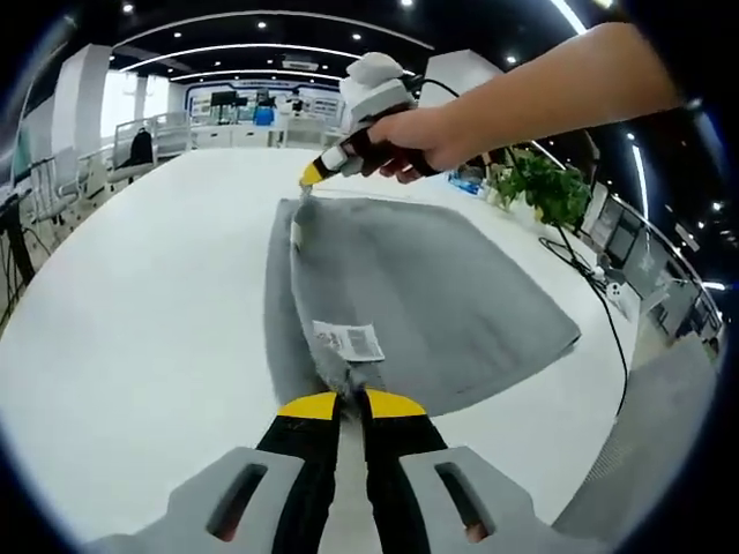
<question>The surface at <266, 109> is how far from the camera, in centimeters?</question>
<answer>251.5 cm</answer>
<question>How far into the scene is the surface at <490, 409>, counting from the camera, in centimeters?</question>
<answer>14.3 cm</answer>
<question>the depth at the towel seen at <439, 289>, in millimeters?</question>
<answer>249 mm</answer>
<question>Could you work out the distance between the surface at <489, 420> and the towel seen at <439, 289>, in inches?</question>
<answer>5.7 in</answer>
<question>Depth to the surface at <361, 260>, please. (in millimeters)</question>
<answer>256 mm</answer>
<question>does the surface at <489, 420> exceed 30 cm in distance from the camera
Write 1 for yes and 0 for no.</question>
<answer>0</answer>
